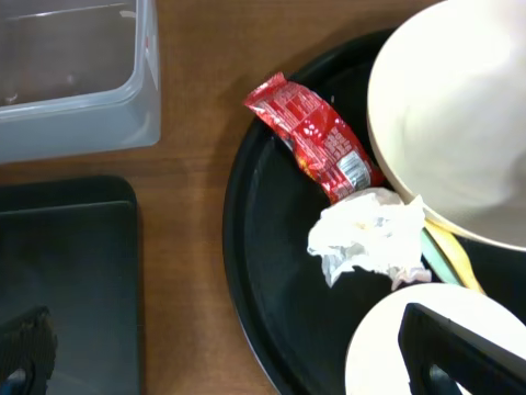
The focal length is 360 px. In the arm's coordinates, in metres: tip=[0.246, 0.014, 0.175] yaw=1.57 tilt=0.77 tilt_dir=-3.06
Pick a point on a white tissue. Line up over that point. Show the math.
White tissue: at (364, 234)
Going straight down, the gripper lands at: (245, 316)
Offset right in the picture ≈ 0.083 m
Offset up in the picture ≈ 0.055 m
Picture right, in the arm's axes = (cos(yaw), sin(yaw)) = (cos(1.57), sin(1.57)) = (0.001, 1.000)
Picture up, in the arm's axes = (-sin(yaw), cos(yaw)) = (-1.000, 0.001)
Move = offset right · picture right + offset up · picture up = 0.083 · (0.001, 1.000) + 0.055 · (-1.000, 0.001) = (-0.055, 0.083) m
New position = tip + move = (0.246, 0.014) + (-0.055, 0.083) = (0.191, 0.097) m
Length of the move = √((-0.055)² + 0.083²) = 0.100 m
Lined up to begin with (within 0.02 m)? 0.100 ≥ 0.02, so no
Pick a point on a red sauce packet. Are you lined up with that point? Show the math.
Red sauce packet: at (308, 125)
Going straight down, the gripper lands at: (245, 316)
Offset right in the picture ≈ 0.049 m
Offset up in the picture ≈ 0.140 m
Picture right, in the arm's axes = (cos(yaw), sin(yaw)) = (cos(1.57), sin(1.57)) = (0.001, 1.000)
Picture up, in the arm's axes = (-sin(yaw), cos(yaw)) = (-1.000, 0.001)
Move = offset right · picture right + offset up · picture up = 0.049 · (0.001, 1.000) + 0.140 · (-1.000, 0.001) = (-0.140, 0.049) m
New position = tip + move = (0.246, 0.014) + (-0.140, 0.049) = (0.106, 0.063) m
Length of the move = √((-0.140)² + 0.049²) = 0.148 m
Lined up (within 0.02 m)? 0.148 ≥ 0.02, so no
